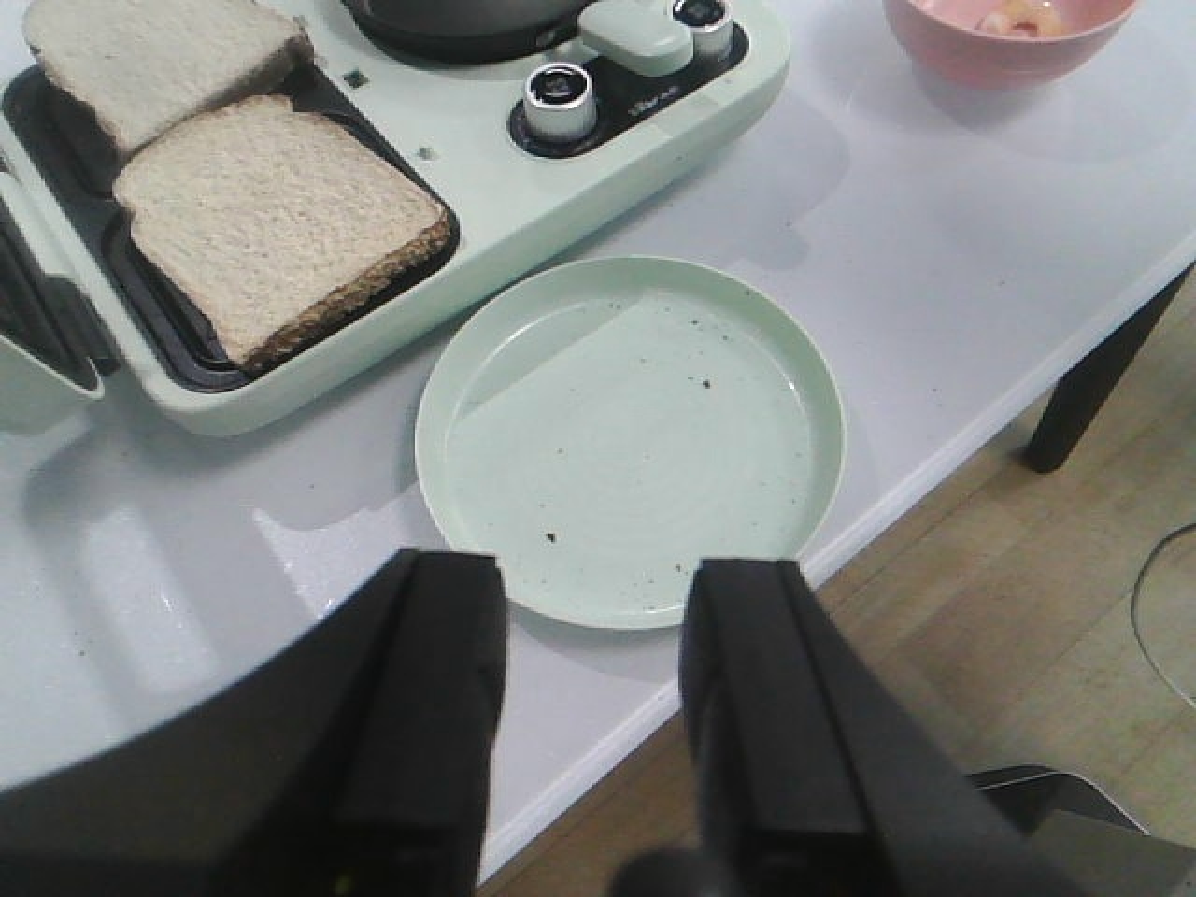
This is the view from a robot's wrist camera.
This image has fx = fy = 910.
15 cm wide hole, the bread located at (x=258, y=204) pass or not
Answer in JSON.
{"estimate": true}
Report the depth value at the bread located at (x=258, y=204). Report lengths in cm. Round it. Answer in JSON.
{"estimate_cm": 40}
